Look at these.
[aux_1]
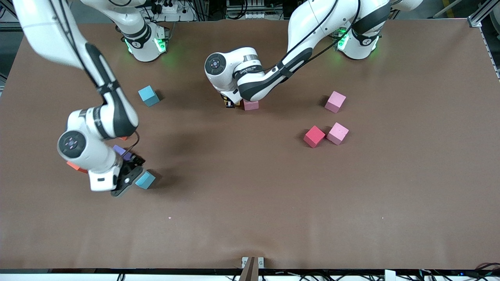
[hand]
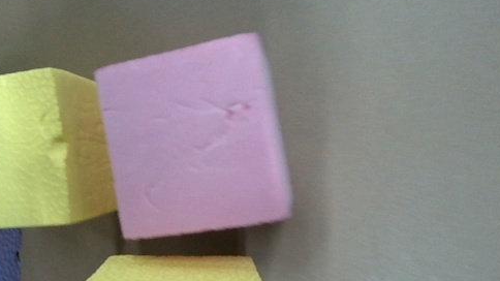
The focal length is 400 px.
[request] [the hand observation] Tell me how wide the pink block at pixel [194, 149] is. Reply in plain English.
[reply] The physical width of the pink block at pixel [194, 149] comes out to 5.8 centimetres.
